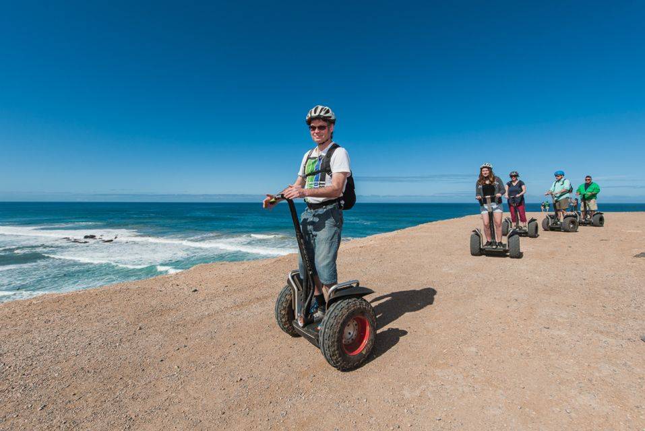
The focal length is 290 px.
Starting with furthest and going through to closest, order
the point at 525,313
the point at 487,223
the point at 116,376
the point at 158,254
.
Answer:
the point at 158,254 → the point at 487,223 → the point at 525,313 → the point at 116,376

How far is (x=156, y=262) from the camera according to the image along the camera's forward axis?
12.7m

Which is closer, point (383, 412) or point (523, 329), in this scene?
point (383, 412)

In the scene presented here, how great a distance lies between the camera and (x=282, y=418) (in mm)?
2391

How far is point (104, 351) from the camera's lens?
3.51m

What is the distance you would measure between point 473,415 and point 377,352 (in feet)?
3.80

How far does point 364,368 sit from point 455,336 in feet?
4.08

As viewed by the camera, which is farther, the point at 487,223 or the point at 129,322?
the point at 487,223

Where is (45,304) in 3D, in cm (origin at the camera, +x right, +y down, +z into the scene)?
(-481, 154, 505)

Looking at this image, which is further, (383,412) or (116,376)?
(116,376)

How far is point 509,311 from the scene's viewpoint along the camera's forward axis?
402 centimetres

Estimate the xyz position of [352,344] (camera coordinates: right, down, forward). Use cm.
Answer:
(31, 137, 308)

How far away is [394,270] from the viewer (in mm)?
6566

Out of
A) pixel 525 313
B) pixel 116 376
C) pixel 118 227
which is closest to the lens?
pixel 116 376

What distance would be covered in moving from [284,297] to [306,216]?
1.10 m

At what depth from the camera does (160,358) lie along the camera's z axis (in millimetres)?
3344

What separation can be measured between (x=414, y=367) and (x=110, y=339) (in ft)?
12.4

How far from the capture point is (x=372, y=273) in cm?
644

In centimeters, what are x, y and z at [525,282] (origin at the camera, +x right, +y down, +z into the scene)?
(367, 121, 526)

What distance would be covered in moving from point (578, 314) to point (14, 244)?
28073 millimetres

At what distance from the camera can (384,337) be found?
357cm

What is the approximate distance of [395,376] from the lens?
2812 millimetres

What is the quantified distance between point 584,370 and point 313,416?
98.7 inches
